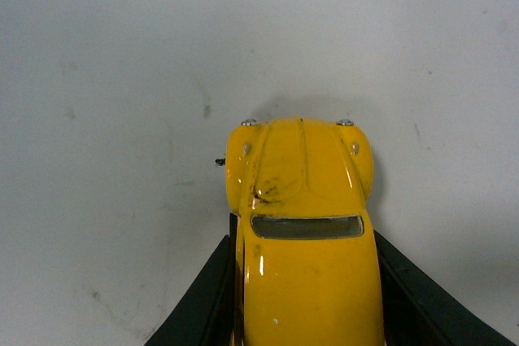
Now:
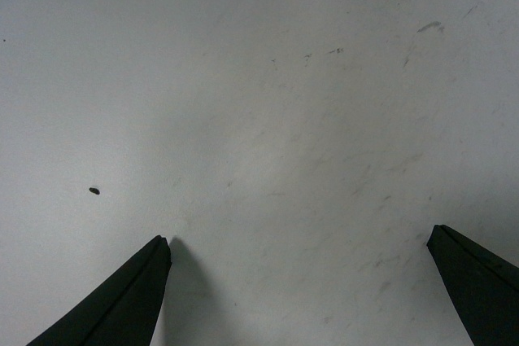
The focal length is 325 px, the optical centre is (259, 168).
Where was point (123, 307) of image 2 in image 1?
on the gripper
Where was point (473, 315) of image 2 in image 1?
on the gripper
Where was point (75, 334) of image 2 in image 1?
on the gripper
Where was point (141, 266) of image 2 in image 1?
on the gripper
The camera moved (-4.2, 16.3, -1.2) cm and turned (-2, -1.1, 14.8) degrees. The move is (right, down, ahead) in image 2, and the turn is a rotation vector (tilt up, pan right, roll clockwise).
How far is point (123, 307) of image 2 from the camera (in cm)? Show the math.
In image 1: it moves with the camera, so can't triangulate
Depth by eye: about 7.5 cm
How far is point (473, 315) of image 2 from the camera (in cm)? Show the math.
In image 1: it moves with the camera, so can't triangulate
Depth by eye: about 8.2 cm
